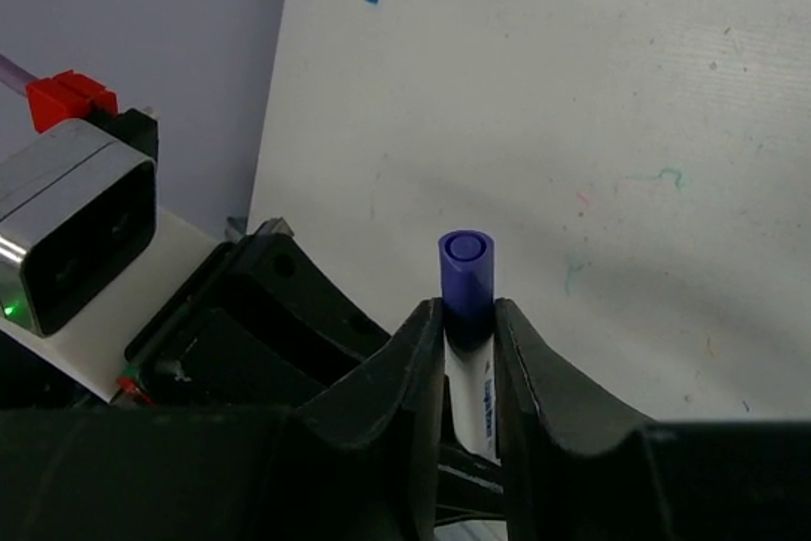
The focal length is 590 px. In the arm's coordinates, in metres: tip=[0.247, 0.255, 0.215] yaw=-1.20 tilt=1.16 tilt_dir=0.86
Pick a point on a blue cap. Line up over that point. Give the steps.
Blue cap: at (466, 251)
Spot straight below the gripper: (775, 262)
Error right in the picture ≈ 0.018 m, ignoring height (the point only appears left of the landing spot because of the viewpoint)
Error up in the picture ≈ 0.007 m
Picture right, in the arm's axes = (cos(yaw), sin(yaw)) = (cos(-1.20), sin(-1.20)) = (0.362, -0.932)
Picture up, in the arm's axes = (-sin(yaw), cos(yaw)) = (0.932, 0.362)
Move = error right · picture right + error up · picture up = 0.018 · (0.362, -0.932) + 0.007 · (0.932, 0.362) = (0.013, -0.014) m
New position = tip + move = (0.247, 0.255) + (0.013, -0.014) = (0.260, 0.241) m
Length of the move = √(0.013² + (-0.014)²) = 0.019 m
Lined up before the move (within 0.02 m)? 0.019 < 0.02, so yes
